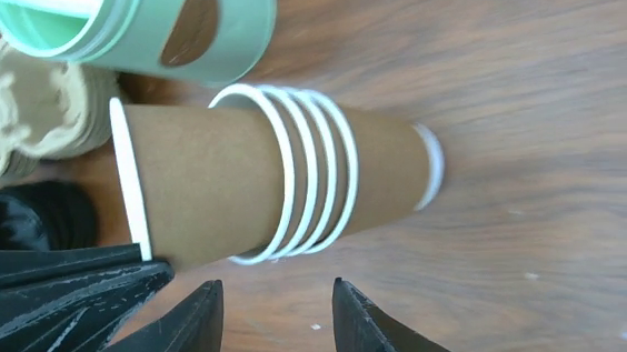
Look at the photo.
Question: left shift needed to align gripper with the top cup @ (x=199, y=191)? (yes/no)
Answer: yes

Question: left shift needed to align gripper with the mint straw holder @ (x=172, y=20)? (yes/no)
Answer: yes

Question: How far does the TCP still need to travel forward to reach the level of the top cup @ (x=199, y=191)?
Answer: Approximately 4.3 cm.

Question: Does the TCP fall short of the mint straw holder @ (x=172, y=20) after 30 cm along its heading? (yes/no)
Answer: no

